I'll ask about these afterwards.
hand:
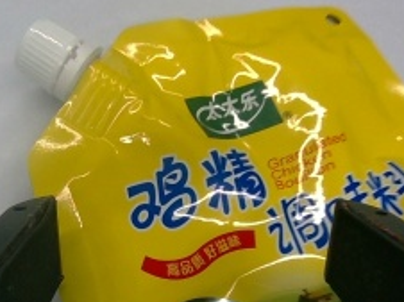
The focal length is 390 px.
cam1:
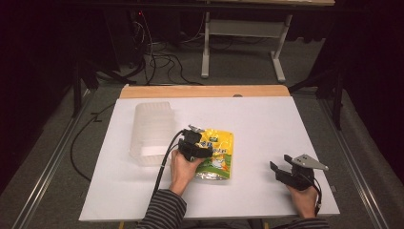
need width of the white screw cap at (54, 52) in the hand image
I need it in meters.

0.022 meters

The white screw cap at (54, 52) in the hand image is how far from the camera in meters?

0.121 meters

